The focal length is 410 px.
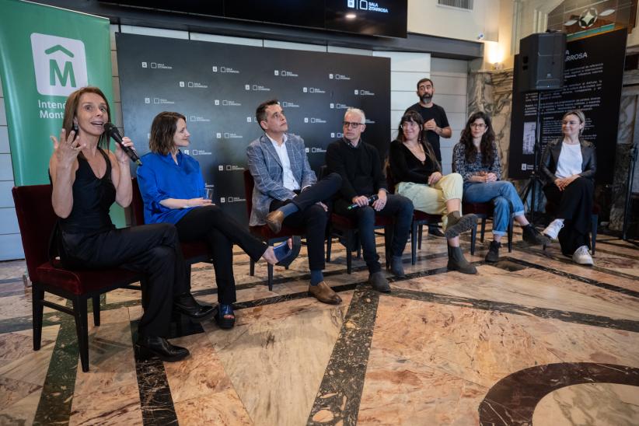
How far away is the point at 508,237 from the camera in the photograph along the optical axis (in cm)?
368

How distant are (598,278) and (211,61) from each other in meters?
3.95

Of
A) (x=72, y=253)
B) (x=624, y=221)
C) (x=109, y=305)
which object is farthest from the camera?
(x=624, y=221)

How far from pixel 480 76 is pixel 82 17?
5.06 metres

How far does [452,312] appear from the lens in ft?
7.77

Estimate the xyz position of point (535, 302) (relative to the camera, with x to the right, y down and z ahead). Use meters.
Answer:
(1.31, 0.54, 2.50)

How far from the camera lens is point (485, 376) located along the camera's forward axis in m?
1.72

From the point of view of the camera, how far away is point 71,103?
6.01ft

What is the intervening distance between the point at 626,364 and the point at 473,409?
0.82 meters

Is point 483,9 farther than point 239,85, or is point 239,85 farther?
point 483,9

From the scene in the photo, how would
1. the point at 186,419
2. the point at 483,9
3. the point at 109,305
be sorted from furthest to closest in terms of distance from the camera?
the point at 483,9, the point at 109,305, the point at 186,419

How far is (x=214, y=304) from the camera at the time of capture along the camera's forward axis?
8.51 feet

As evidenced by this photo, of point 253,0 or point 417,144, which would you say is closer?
point 417,144

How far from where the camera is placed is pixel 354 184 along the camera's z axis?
3.14 metres

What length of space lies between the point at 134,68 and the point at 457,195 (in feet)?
10.5

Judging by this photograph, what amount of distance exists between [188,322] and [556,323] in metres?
2.01

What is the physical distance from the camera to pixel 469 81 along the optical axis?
246 inches

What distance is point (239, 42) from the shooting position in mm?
4598

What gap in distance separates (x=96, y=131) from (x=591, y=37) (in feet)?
15.9

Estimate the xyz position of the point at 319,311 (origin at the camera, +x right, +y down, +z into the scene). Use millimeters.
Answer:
(2, 579, 2432)

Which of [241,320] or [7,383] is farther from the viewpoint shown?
[241,320]

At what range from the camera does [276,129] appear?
2900 mm

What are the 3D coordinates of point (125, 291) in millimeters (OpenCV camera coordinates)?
(-1351, 549, 2875)
